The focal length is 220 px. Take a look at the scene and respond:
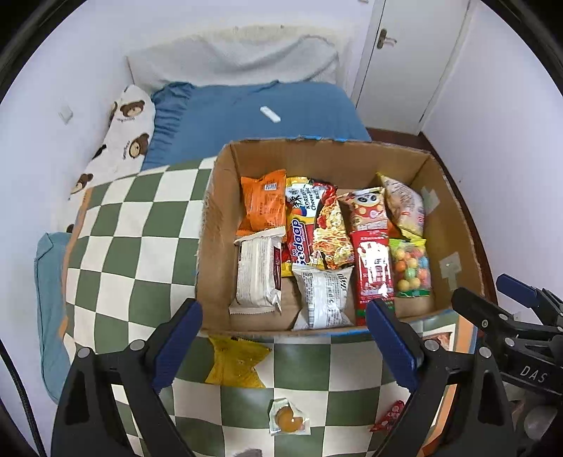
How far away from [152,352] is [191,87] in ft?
5.374

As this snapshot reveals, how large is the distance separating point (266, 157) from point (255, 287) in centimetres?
19.1

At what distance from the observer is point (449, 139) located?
4.714 feet

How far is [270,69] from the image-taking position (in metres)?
1.155

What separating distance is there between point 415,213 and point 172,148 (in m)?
1.064

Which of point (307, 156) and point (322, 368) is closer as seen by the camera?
point (322, 368)

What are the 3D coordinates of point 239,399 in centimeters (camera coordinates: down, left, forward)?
(23.4, 6.4, 24.3)

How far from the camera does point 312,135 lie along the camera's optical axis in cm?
98.5

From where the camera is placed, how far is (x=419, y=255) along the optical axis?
0.932ft

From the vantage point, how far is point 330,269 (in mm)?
286

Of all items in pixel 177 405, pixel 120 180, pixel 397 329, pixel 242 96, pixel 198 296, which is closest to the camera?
pixel 397 329

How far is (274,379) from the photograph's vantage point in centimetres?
25.6

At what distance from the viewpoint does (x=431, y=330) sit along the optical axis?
10.51 inches

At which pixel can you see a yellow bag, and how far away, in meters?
(236, 364), 0.245 meters

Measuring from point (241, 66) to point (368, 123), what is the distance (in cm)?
130.0

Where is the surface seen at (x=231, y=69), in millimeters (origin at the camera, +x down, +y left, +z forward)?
(-1148, 359, 1109)

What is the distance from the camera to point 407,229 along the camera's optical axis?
29.8cm

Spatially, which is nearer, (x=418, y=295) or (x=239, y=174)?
(x=418, y=295)
